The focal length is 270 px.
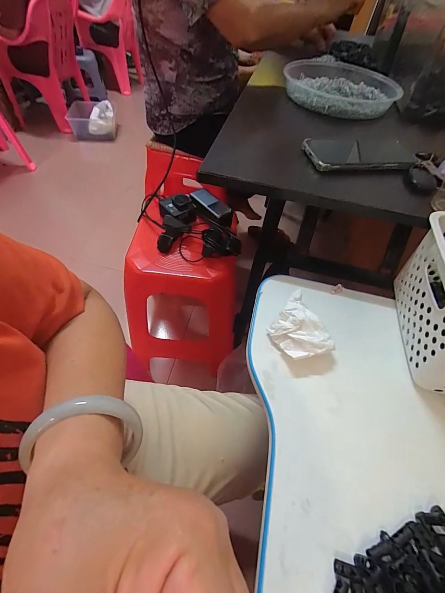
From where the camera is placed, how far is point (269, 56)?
823 millimetres

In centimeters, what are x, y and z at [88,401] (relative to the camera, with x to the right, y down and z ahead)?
(-8.3, 6.5, 16.6)

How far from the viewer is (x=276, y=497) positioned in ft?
0.79

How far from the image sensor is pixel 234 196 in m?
1.07

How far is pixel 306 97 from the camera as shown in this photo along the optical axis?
541 mm

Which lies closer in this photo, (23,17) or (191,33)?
(191,33)

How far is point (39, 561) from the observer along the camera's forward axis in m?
0.09

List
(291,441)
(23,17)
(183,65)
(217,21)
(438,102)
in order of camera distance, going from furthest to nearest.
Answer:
(23,17), (183,65), (217,21), (438,102), (291,441)

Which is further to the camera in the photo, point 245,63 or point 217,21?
point 245,63

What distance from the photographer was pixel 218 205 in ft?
2.33

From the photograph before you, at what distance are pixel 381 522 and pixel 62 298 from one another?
1.132 feet

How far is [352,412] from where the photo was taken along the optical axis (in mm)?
291

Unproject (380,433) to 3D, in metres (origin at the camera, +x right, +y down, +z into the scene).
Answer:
(0.166, 0.143, 0.282)

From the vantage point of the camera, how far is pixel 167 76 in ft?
2.57

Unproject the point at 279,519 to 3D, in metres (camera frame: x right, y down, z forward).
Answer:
(0.049, 0.191, 0.231)

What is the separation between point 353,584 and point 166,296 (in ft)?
3.24

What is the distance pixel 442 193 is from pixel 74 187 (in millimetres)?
2556

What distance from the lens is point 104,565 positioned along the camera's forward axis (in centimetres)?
9.0

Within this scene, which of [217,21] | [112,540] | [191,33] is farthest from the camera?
[191,33]

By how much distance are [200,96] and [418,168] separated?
27.52 inches

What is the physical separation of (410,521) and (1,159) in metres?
2.65

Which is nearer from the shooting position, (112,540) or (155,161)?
(112,540)

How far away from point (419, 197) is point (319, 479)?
1.300 ft
